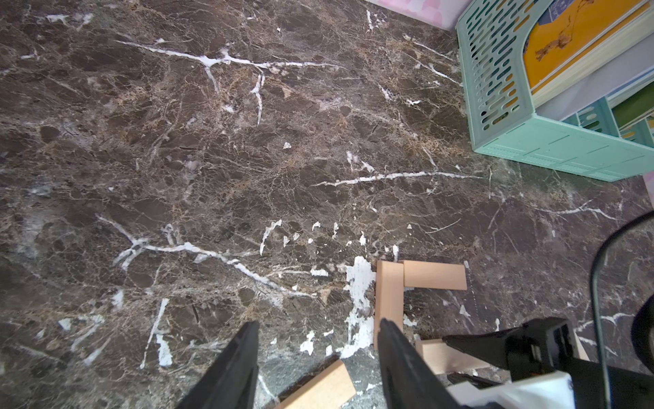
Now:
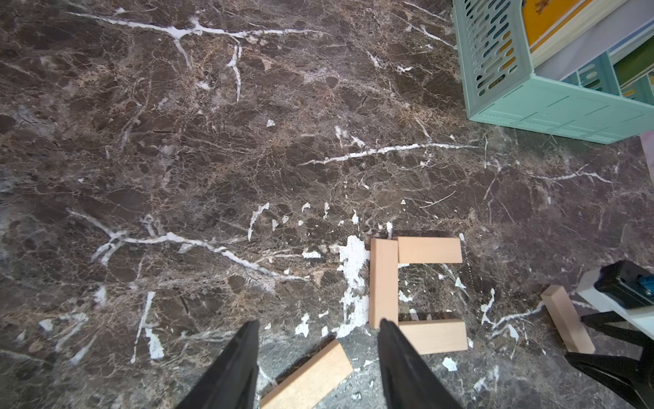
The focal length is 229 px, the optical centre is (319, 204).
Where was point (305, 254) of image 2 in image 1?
[313, 271]
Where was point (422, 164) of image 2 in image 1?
[428, 191]
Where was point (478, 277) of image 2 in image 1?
[483, 306]
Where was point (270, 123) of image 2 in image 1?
[286, 145]
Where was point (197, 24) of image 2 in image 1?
[227, 54]
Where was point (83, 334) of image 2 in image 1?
[98, 336]
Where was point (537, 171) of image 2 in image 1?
[541, 204]
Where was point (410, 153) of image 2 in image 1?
[417, 180]
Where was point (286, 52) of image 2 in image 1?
[304, 82]
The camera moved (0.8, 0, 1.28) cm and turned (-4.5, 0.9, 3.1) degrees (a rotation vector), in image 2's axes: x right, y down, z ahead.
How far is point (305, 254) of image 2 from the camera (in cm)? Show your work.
Same point in image 1: (313, 271)
Lens distortion: small
With the camera's turn undone = (313, 271) rotated by (4.5, -0.9, -3.1) degrees = (313, 252)
Shift in x = 313 - 305 = 8 px, too small to triangulate
Depth ≈ 25.0 cm
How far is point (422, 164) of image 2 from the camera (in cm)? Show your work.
Same point in image 1: (428, 191)
Lens distortion: small
With the camera's turn undone = (428, 191) rotated by (4.5, -0.9, -3.1) degrees = (423, 167)
Shift in y = 167 - 164 = 3 px, too small to triangulate
Depth ≈ 31.1 cm
